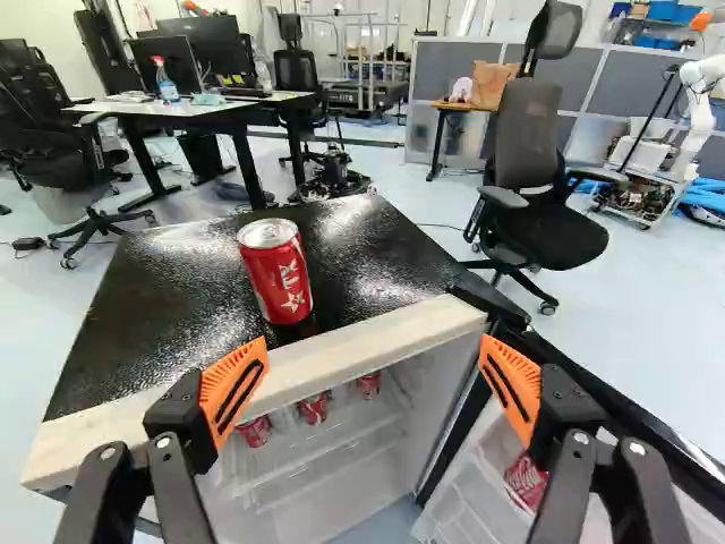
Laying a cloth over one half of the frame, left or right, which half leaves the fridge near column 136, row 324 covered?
left
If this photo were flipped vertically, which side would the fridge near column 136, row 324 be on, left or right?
left
